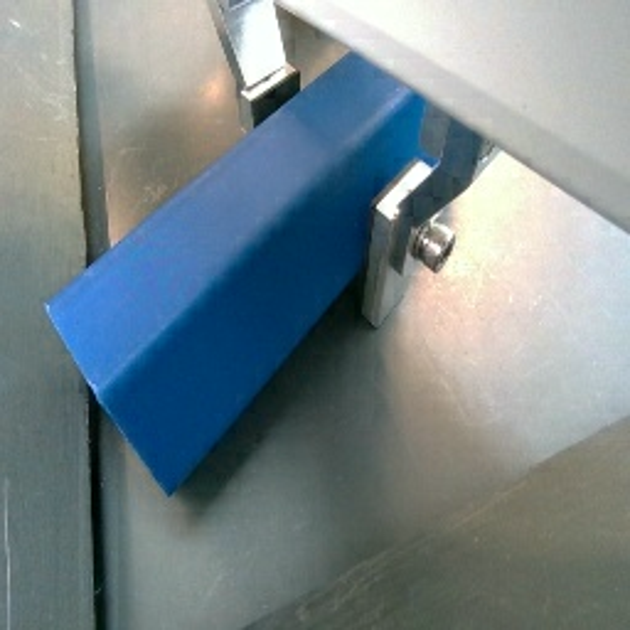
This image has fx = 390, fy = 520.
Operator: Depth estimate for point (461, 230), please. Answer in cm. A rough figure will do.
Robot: It's 15 centimeters away.
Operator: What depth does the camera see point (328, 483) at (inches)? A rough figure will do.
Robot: I'd estimate 4 inches.
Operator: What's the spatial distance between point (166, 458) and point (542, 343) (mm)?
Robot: Roughly 125 millimeters in a straight line.
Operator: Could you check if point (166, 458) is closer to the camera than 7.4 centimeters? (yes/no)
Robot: no
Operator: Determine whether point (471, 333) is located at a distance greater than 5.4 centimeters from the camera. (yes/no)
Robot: yes
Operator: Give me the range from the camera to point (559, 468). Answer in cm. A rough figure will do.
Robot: 10 centimeters.
